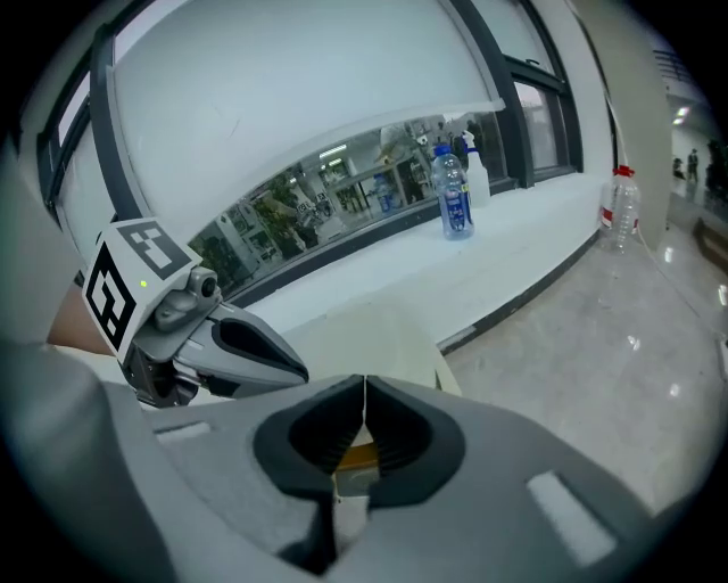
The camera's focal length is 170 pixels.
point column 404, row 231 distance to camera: 0.62 metres.
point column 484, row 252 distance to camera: 0.39 metres.
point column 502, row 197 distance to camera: 0.58 metres.
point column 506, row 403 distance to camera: 0.37 metres.
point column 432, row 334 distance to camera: 0.50 metres.
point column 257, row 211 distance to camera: 0.56 metres.
